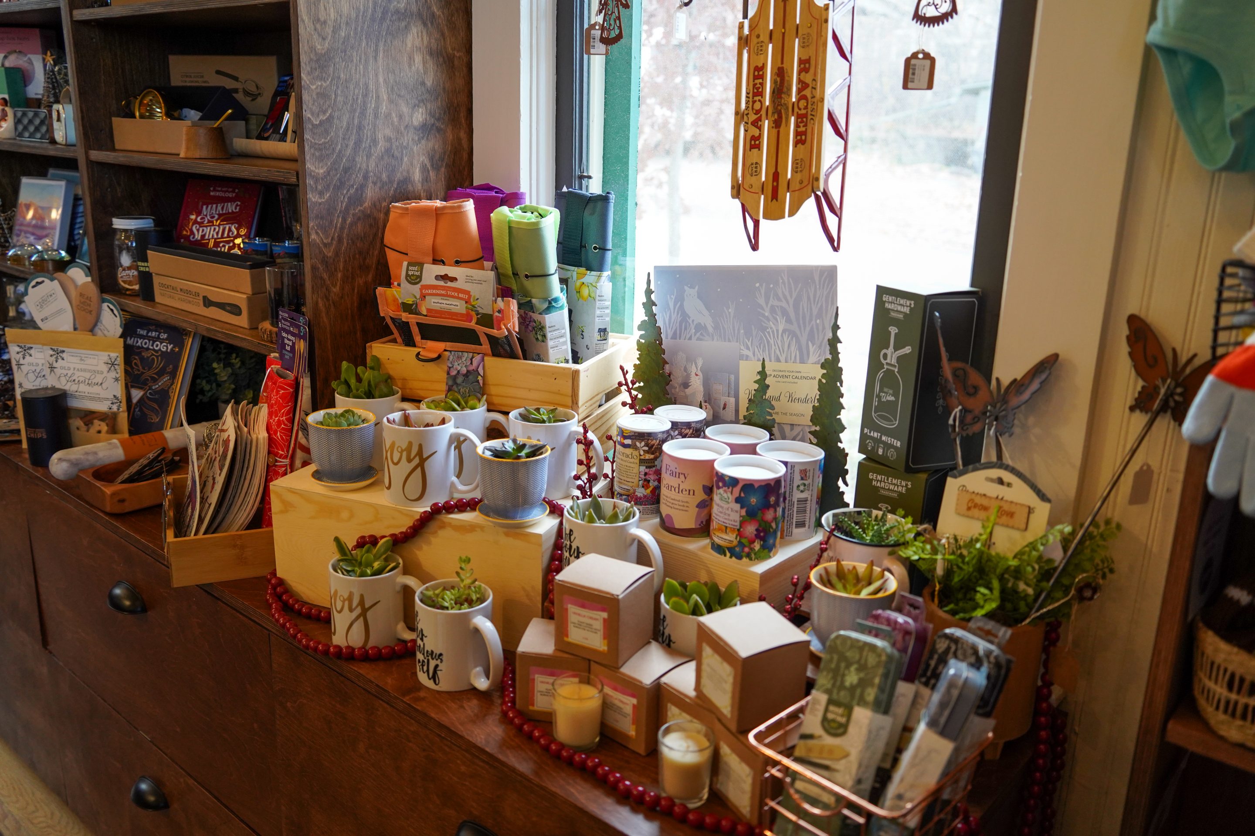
What distance separates the wooden crate near (418, 555) from the camera (m)? Roughly is fine. Answer in JSON. -> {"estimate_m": 1.4}
narrower than 0.03 m, the floral print tin can near (747, 507)? Answer in JSON. -> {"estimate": false}
The wooden rolling pin near (118, 450) is how far from the floral print tin can near (747, 507) (m)? Roughly is fine. Answer in JSON. -> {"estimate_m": 0.9}
Which one is more distant from the lens: the white coffee mug near (456, 645) or the wooden rolling pin? Answer in JSON. -> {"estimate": "wooden rolling pin"}
I'm wondering whether the white coffee mug near (456, 645) is less wide than 0.1 m. Answer in JSON. -> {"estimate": true}
How long is the floral print tin can near (747, 507) (m)? Roughly is fine. Answer in JSON. -> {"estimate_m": 0.1}
